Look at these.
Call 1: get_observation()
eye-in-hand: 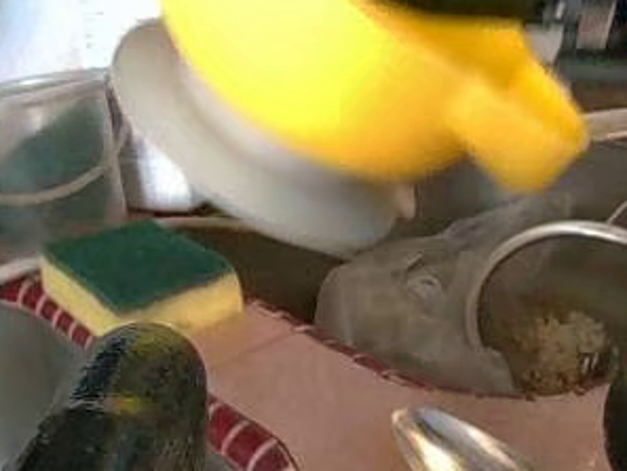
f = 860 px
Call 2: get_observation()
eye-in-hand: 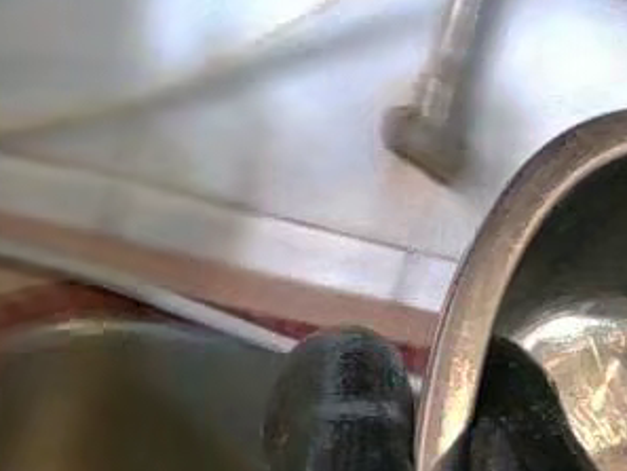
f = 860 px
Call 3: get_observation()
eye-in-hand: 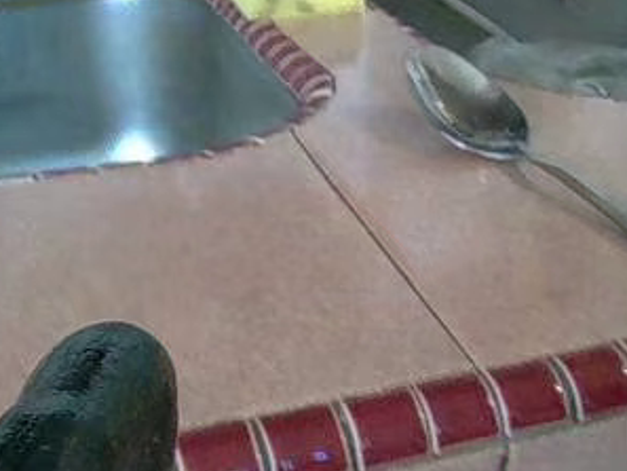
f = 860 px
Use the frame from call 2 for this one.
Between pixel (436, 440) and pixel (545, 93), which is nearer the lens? Pixel (436, 440)
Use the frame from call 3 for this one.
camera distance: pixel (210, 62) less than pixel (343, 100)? No
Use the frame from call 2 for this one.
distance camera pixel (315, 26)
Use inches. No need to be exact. 19 in
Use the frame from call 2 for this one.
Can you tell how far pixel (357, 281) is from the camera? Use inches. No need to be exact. 22 in
